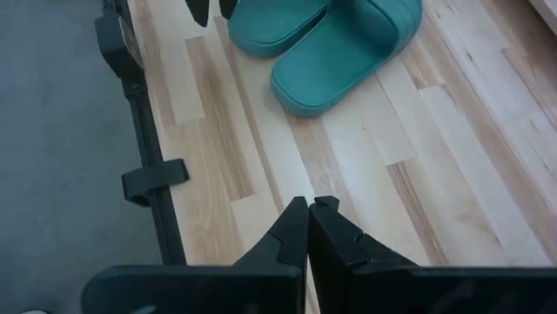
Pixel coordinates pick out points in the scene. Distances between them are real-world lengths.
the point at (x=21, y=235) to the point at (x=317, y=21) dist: 127.1 cm
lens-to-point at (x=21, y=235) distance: 101.8 cm
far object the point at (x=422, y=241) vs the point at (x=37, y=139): the point at (x=37, y=139)
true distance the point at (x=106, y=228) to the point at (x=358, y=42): 109.5 cm
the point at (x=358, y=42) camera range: 34.7 cm
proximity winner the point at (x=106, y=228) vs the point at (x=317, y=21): the point at (x=317, y=21)
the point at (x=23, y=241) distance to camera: 101.2 cm
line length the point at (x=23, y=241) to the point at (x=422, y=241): 130.7 cm
